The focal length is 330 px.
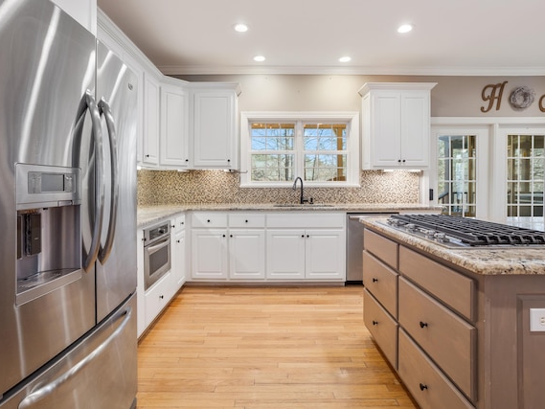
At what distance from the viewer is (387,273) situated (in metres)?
1.97

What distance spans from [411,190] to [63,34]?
418 centimetres

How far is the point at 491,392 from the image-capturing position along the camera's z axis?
41.7 inches

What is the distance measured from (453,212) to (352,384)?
10.8 feet

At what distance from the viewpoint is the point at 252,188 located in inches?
170

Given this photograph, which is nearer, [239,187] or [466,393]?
[466,393]

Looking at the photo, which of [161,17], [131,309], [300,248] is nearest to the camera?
[131,309]

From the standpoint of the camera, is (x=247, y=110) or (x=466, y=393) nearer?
(x=466, y=393)

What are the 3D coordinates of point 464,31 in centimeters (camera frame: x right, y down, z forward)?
(189, -171, 324)

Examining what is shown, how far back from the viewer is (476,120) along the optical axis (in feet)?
14.1

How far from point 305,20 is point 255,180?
2.02m

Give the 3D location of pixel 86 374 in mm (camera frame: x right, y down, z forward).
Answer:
(-651, 594, 1148)

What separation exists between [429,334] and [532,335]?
0.43 meters

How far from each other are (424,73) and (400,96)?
632 mm

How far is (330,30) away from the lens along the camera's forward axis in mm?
3190

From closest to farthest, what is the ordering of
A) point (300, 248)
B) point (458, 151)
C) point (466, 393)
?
point (466, 393) < point (300, 248) < point (458, 151)

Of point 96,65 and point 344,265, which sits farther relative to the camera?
point 344,265

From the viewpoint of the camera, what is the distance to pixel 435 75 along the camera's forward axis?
429 centimetres

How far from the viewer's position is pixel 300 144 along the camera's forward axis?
4.38m

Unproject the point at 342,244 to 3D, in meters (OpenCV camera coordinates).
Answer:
(0.79, 0.45, 3.72)

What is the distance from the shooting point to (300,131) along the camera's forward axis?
4.37 metres

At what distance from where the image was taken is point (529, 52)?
3.80 metres

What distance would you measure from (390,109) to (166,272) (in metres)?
3.14
